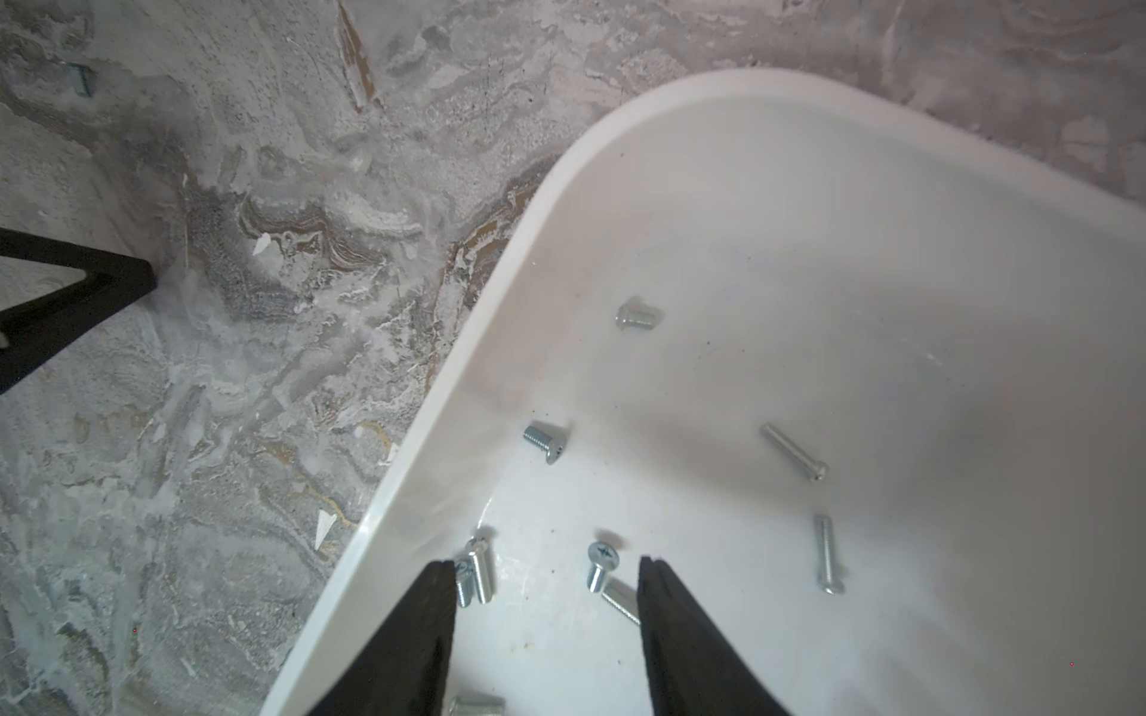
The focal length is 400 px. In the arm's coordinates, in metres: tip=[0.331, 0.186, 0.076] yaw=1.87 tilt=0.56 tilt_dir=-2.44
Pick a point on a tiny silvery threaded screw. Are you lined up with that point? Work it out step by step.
Tiny silvery threaded screw: pixel (825, 535)
Going straight down, the gripper lands at: (592, 498)
Gap right in the image: about 0.082 m
Gap up in the image: about -0.005 m
Image right, in the arm's axes = (cos(yaw), sin(yaw)) = (cos(1.87), sin(1.87)) = (-0.295, 0.956)
Image up, in the arm's axes = (-sin(yaw), cos(yaw)) = (-0.956, -0.295)
Move = gap right * image right + gap up * image up = 0.082 * (-0.295, 0.956) + (-0.005) * (-0.956, -0.295) = (-0.019, 0.080) m
New position = tip + move = (0.331, 0.186) + (-0.019, 0.080) = (0.312, 0.266) m
Distance to move = sqrt((-0.019)^2 + 0.080^2) = 0.082 m
Lined up (within 0.02 m)? 0.082 >= 0.02, so no
